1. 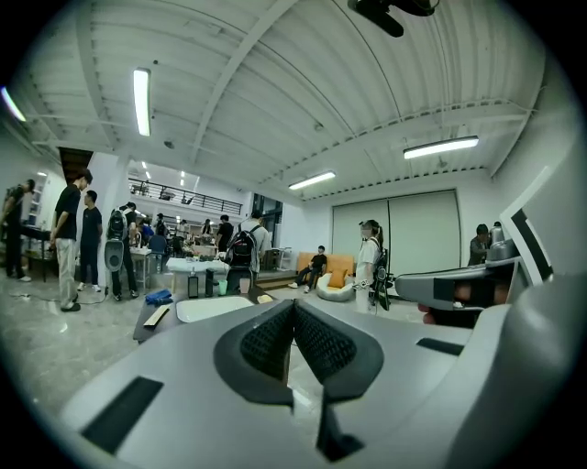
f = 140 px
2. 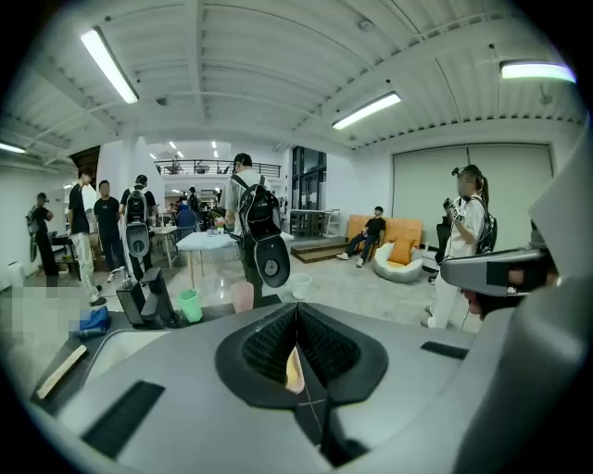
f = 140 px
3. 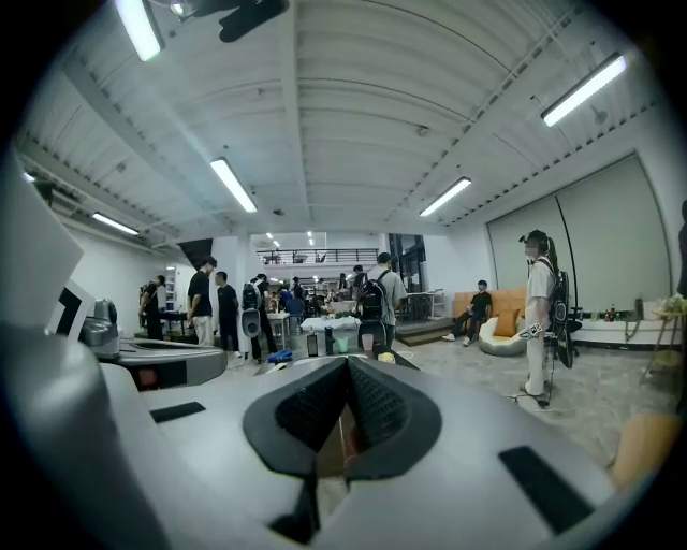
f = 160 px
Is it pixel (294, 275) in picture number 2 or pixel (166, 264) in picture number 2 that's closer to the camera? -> pixel (294, 275) in picture number 2
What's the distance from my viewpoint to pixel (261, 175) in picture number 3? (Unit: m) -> 2.10
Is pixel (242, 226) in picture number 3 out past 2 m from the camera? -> Yes
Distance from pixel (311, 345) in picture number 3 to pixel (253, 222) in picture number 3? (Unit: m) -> 3.66
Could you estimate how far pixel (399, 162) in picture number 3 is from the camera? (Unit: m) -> 2.05
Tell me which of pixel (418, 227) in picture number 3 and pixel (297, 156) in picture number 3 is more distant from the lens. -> pixel (418, 227) in picture number 3
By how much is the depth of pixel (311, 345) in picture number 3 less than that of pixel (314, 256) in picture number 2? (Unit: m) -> 2.10
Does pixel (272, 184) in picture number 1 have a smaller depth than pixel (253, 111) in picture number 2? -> No
